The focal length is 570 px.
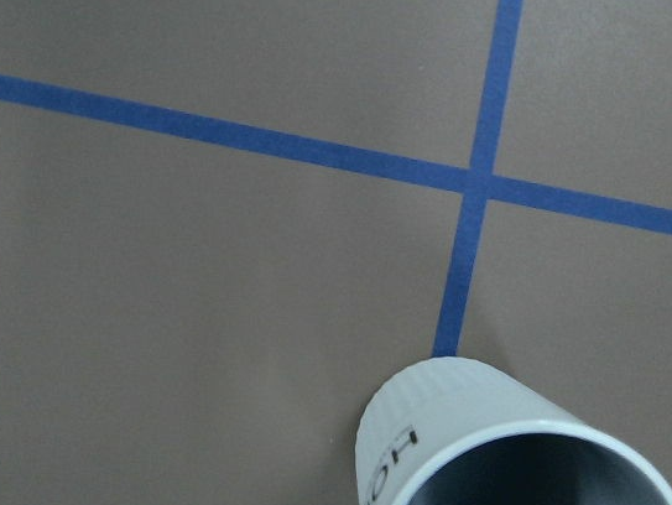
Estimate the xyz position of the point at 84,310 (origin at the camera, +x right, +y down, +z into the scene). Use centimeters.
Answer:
(-10.0, 2.3, 22.9)

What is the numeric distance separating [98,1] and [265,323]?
0.469 feet

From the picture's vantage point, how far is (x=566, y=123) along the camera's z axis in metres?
0.229

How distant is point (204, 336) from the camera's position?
230 mm

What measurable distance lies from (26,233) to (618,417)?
250 mm

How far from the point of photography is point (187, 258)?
229 mm

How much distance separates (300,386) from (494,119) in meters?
0.133

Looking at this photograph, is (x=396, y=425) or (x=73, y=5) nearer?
(x=396, y=425)

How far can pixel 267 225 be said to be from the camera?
229 mm

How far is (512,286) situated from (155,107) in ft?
0.524

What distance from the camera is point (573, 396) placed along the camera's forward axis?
233 millimetres

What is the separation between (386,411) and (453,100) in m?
0.123

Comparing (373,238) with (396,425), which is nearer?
(396,425)

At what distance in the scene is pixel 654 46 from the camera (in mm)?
229

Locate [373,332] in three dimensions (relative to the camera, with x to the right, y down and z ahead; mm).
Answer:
(15, 32, 231)

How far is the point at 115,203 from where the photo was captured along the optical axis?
0.748 feet

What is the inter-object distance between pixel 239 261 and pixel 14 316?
9.2 centimetres

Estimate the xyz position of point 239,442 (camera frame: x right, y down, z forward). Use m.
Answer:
(-0.039, 0.077, 0.231)

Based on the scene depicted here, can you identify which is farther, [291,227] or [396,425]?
[291,227]

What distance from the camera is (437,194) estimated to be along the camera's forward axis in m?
0.230

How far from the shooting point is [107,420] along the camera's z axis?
230 mm
